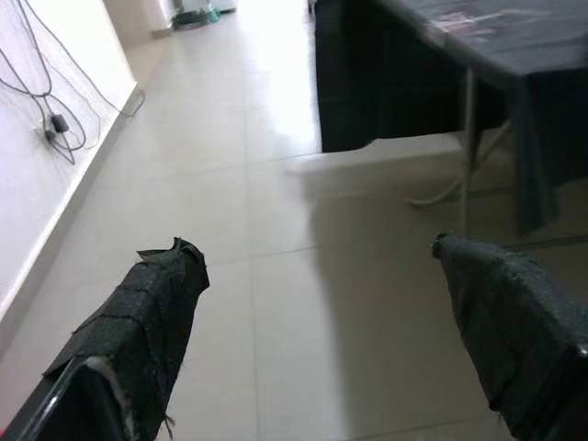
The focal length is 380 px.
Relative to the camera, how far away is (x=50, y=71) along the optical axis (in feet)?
4.588

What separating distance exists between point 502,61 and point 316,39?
76.2 cm

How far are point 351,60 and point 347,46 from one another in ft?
0.130

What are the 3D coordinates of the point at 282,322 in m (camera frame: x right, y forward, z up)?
(-0.043, 0.978, -0.262)

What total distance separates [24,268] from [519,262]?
1.370 meters

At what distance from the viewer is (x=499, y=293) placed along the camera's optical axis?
76mm

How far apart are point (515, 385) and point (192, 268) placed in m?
0.073

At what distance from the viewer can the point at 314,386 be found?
857 millimetres

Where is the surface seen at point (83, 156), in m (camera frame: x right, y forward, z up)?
(-0.884, 1.530, 0.264)

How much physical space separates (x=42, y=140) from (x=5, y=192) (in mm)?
283

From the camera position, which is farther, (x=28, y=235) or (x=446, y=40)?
(x=28, y=235)

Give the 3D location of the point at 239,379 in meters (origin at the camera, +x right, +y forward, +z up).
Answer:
(-0.140, 0.880, -0.372)

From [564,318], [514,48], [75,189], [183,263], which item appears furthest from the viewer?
[75,189]

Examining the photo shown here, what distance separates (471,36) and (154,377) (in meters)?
0.489

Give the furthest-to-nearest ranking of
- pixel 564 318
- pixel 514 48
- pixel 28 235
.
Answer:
pixel 28 235 > pixel 514 48 > pixel 564 318

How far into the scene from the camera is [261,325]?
976 millimetres

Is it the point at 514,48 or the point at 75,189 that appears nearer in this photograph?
the point at 514,48

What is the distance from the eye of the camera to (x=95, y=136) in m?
1.654

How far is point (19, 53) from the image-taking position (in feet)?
4.102

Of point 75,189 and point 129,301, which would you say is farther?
point 75,189

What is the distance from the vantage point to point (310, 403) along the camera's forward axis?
834 mm

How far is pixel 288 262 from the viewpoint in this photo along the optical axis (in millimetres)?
1129

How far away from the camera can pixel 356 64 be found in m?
1.038
